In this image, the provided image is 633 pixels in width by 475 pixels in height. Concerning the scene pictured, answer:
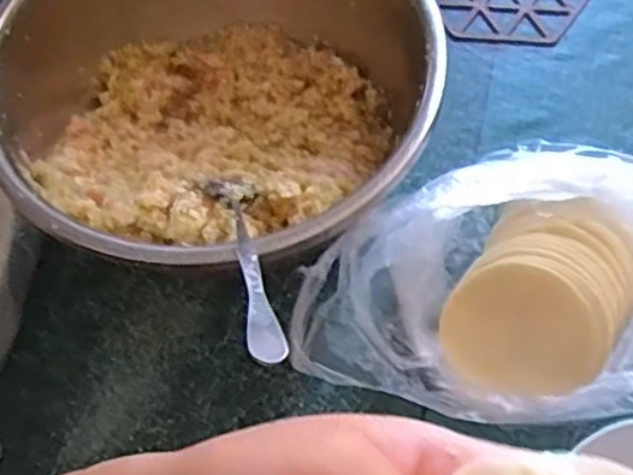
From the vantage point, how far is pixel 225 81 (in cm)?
49.7

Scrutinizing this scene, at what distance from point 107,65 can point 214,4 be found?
0.088 meters

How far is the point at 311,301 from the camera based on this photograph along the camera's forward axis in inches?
15.11

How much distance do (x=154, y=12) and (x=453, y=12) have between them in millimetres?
221

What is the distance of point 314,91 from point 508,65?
145mm

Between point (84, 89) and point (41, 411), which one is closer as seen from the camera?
point (41, 411)

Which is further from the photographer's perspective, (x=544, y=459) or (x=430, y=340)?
(x=430, y=340)

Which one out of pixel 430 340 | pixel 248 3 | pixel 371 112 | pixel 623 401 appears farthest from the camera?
pixel 248 3

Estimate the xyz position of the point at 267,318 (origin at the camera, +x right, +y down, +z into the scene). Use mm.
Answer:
(-19, 31, 280)

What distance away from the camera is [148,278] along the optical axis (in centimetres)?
44.4

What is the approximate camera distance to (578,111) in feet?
1.640

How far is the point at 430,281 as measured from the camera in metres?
0.409

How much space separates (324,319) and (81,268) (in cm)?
15.7

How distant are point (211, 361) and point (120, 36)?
0.233 m

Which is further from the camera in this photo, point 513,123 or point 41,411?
point 513,123

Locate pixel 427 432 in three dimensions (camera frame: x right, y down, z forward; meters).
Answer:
(0.031, 0.055, 0.208)

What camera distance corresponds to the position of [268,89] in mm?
489

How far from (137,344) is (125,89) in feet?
0.579

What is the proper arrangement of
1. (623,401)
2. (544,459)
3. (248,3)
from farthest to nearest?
(248,3) > (623,401) > (544,459)

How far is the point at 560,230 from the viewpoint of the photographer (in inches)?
15.51

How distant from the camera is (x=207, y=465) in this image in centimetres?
18.9

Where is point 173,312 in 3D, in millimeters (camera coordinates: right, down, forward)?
(-88, 46, 442)

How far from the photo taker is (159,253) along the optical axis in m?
0.338
